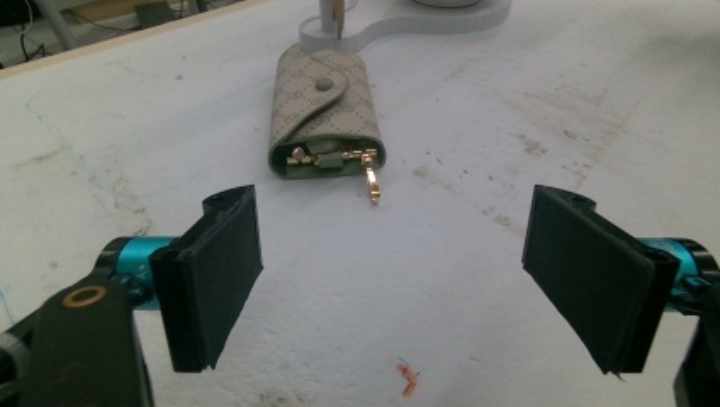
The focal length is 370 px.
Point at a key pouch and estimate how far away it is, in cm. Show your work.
Pixel: (326, 143)
Opposite edges: (274, 109), (375, 125)
Size in pixels = sqrt((375 - 274)**2 + (125 - 109)**2) = 102 px
True size ~ 5.6 cm
Distance from the camera = focal length * true size / size in pixels = 370 * 5.6 / 102 = 20.3 cm
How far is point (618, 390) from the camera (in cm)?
12.9
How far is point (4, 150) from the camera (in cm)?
21.9
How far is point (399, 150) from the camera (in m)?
0.22
